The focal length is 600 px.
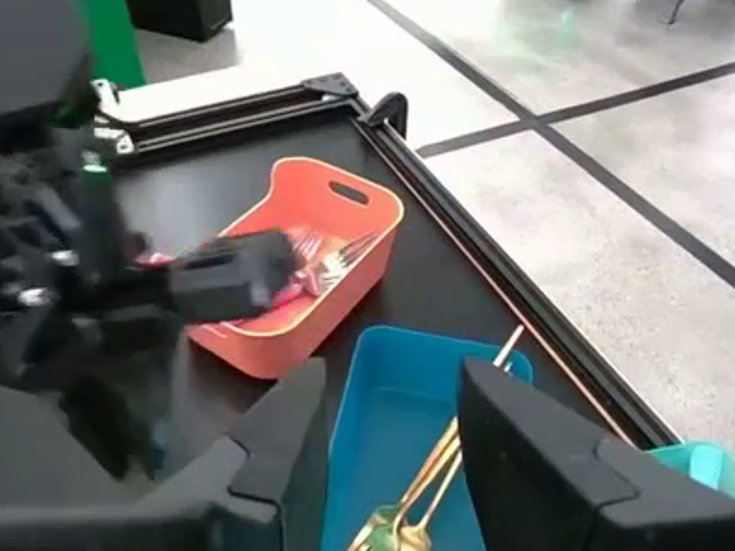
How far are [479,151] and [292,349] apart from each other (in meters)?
2.011

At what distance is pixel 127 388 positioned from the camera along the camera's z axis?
0.242 meters

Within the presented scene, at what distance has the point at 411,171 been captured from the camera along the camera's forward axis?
704mm

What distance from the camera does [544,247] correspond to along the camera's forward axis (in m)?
1.951

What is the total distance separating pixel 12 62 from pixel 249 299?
100 mm

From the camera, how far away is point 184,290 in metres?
0.211

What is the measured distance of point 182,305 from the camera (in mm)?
213

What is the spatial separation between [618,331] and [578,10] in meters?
2.325

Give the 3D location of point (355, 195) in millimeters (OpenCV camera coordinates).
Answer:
(-14, -84, 644)

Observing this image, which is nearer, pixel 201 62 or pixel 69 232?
pixel 69 232

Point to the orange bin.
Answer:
(297, 281)

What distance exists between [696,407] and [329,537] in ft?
4.575

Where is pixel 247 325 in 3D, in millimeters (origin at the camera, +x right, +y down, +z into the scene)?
(-107, 45, 533)

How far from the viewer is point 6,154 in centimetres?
20.4

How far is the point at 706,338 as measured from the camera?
1.692 meters

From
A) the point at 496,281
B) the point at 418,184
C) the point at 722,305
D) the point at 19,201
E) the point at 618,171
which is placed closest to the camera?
the point at 19,201

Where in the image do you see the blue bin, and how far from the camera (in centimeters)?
(412, 461), 45.6 centimeters

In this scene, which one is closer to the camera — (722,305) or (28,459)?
(28,459)

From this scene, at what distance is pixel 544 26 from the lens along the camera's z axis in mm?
3187
